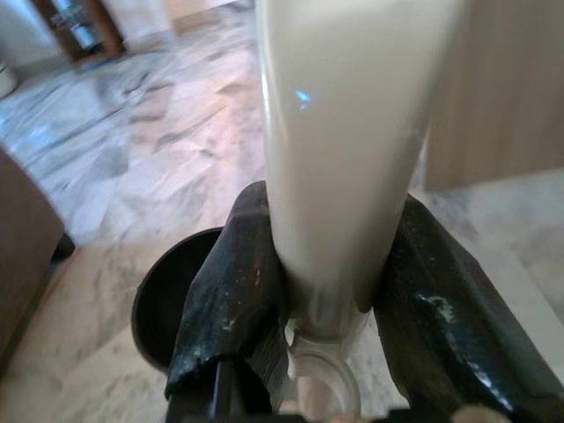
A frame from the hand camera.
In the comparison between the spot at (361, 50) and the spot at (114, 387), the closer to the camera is the spot at (361, 50).
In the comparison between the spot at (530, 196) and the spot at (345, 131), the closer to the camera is the spot at (345, 131).
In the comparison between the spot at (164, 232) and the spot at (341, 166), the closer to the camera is the spot at (341, 166).
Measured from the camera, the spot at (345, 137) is 0.09 m away.
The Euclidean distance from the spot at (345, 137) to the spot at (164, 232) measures 1.15 m.
